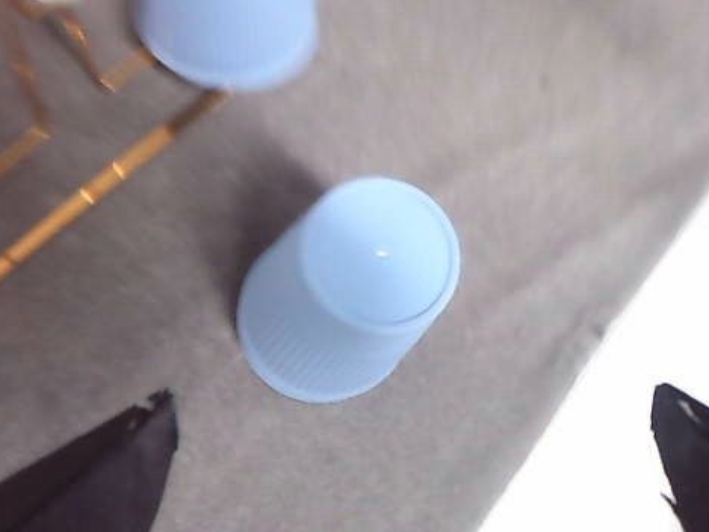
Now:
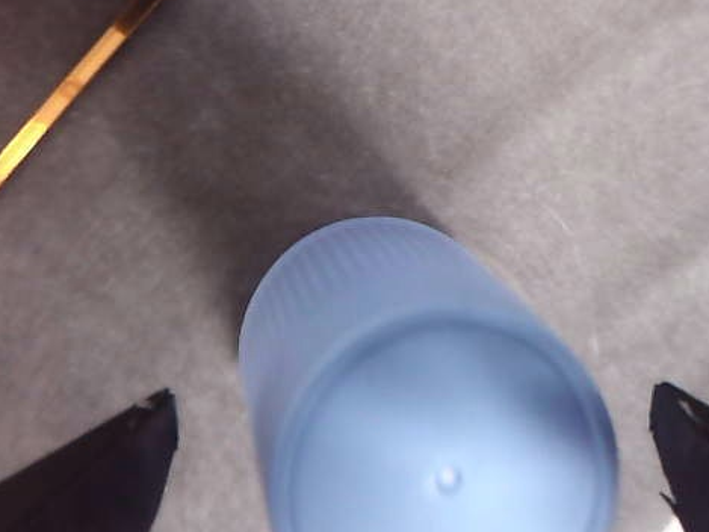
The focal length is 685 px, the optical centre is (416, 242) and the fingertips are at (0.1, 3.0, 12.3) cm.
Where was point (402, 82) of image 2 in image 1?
[350, 165]
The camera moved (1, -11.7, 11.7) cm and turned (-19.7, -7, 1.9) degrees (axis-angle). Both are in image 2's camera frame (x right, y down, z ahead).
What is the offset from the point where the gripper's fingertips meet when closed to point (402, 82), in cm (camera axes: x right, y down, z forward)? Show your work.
Match in image 1: (350, 165)
Lens distortion: small
Corrected for the turn = (350, 165) rotated by (19.7, 7, -1.9) degrees = (425, -92)
Disparity in y = -92 − 82 = -174 px
Pixels from centre = -92 − 242 = -334 px
Depth = (focal length × move down − pixels from centre × move ahead) / disparity = (685 × (-11.7) − (-334) × 11.7) / (-174) = (-8014.5 − (-3907.8)) / (-174) = -4106.7 / (-174) = 23.6 cm
Right of the camera = (x − centre x) × depth / focal length = (402 − 416) × 23.6 / 685 = -0.5 cm
Down from the camera = (y − centre y) × depth / focal length = (82 − 242) × 23.6 / 685 = -5.5 cm
Offset = (right, down, depth) − fingertips = (-0.5, -5.5, 23.6) − (0.1, 3.0, 12.3) = (-0.6, -8.5, 11.3) cm
Would closing now pinch that exact spot? no
